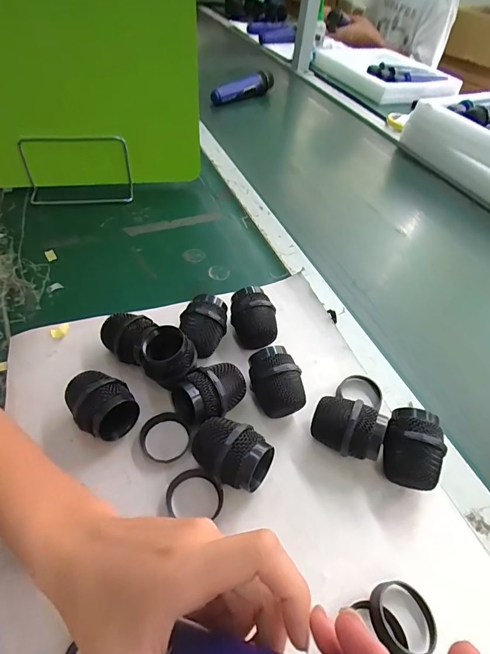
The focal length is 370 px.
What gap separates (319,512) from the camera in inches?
11.87

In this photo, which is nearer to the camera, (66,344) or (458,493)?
(458,493)

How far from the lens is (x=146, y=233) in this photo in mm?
532

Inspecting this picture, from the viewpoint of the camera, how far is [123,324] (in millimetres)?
351

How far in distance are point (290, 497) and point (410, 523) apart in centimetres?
9.7

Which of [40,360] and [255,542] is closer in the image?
[255,542]

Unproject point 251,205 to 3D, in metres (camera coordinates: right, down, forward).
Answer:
(0.010, -0.197, 0.596)

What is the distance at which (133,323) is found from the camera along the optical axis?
13.95 inches

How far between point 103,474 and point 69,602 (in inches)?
4.87

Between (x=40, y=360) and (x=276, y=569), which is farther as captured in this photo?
(x=40, y=360)

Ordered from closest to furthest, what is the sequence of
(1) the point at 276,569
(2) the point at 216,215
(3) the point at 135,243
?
(1) the point at 276,569
(3) the point at 135,243
(2) the point at 216,215

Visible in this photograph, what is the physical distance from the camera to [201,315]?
0.37 m

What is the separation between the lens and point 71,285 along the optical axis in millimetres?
457

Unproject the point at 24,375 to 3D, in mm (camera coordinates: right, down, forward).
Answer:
(-218, 48, 364)

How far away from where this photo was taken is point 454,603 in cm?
26.1

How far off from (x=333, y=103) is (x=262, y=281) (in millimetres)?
1066

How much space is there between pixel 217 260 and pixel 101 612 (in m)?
0.40

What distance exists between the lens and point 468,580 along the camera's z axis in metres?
0.27

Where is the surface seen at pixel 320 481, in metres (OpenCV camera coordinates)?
(0.065, 0.133, 0.318)

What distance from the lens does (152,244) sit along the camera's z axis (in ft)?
1.68

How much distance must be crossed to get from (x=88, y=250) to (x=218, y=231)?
0.18 metres

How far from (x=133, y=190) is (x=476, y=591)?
0.64m

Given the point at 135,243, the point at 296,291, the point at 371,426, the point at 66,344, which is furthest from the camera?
the point at 135,243
